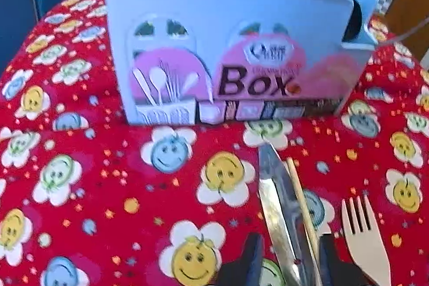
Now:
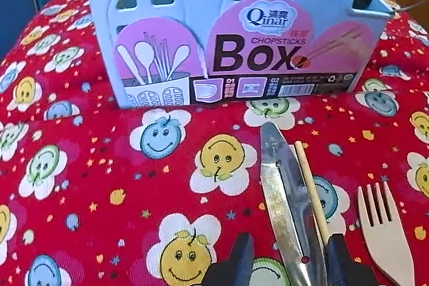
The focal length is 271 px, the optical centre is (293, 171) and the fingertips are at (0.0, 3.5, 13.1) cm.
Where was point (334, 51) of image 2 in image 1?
[324, 80]
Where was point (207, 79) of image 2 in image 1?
[212, 102]
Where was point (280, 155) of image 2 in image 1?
[276, 172]
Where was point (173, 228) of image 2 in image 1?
[183, 233]
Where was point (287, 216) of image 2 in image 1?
[282, 225]
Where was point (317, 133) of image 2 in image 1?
[307, 153]
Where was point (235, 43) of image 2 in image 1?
[238, 73]
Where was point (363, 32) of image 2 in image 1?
[351, 64]
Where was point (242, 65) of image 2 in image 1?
[243, 91]
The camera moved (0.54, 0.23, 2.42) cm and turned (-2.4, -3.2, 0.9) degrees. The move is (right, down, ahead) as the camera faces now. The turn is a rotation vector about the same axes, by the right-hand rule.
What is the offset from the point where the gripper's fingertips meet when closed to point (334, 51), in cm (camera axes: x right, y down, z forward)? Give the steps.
Match in image 1: (324, 80)
Lens distortion: too large to triangulate
Depth ≈ 16.4 cm
Right of the camera ≈ 2.7 cm
Down from the camera ≈ -7.9 cm
From the fingertips = (right, down, depth) - fingertips = (2.7, -7.9, 16.4) - (0.0, 3.5, 13.1) = (2.7, -11.4, 3.3) cm
Between the fingers? no
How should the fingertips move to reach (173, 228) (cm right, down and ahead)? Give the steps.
Match in image 1: (183, 233)
Lens distortion: significant, but it mostly cancels in the depth
Corrected for the turn = (183, 233) rotated by (2.4, 3.2, -0.9) degrees = (202, 222)
Shift in x = 202 - 173 = 29 px
Pixels from centre = 202 - 293 = -91 px
Depth = (focal length · move right - pixels from centre · move ahead) / shift = (271 · 0.54 - (-91) · 2.42) / 29 = (146.34 - (-220.22)) / 29 = 366.56 / 29 = 12.6 cm
Right of the camera ≈ -6.1 cm
Down from the camera ≈ 2.9 cm
From the fingertips = (right, down, depth) - fingertips = (-6.1, 2.9, 12.6) - (0.0, 3.5, 13.1) = (-6.1, -0.6, -0.5) cm
Between the fingers? no
